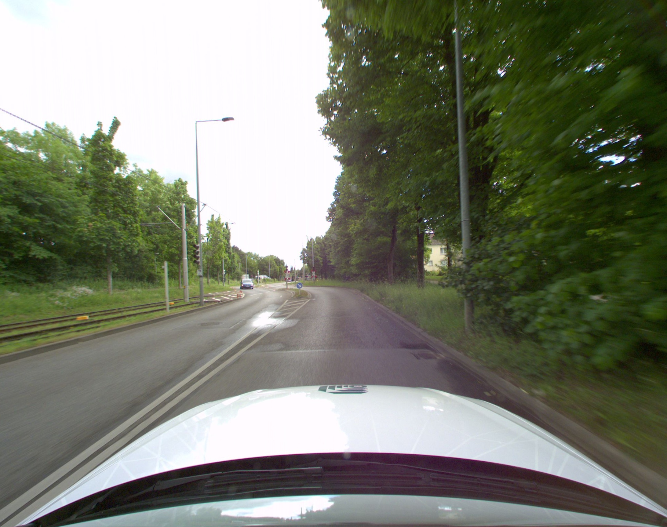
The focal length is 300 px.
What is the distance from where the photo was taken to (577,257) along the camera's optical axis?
14.2 ft

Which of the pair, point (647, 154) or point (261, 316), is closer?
point (647, 154)

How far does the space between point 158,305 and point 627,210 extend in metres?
23.0

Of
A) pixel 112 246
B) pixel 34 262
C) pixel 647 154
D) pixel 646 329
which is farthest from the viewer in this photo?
pixel 34 262

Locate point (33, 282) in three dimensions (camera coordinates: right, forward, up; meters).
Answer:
(-21.02, 21.08, -1.33)

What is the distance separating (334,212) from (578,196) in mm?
35020

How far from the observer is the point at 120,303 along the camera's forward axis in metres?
20.8

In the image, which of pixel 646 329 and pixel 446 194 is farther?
pixel 446 194

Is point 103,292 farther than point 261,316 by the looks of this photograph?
Yes

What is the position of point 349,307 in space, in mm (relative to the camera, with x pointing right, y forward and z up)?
(718, 12966, -1921)

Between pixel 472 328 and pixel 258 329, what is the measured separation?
5534 mm

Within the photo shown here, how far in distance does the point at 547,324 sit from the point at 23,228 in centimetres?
2819

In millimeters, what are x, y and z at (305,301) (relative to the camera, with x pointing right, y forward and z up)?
(-1576, 16569, -2144)

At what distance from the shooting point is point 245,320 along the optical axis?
1044 centimetres

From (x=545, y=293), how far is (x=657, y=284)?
3.39 feet

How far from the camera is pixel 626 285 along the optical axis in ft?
12.8

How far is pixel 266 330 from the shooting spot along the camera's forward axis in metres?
8.17

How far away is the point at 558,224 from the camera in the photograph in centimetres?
451

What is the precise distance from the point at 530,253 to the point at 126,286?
34299 mm

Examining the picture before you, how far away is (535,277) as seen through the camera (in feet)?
17.7

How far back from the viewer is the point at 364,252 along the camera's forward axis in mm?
25031

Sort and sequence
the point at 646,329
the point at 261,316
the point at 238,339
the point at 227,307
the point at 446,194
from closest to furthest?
the point at 646,329, the point at 238,339, the point at 446,194, the point at 261,316, the point at 227,307

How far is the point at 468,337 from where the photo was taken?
580cm
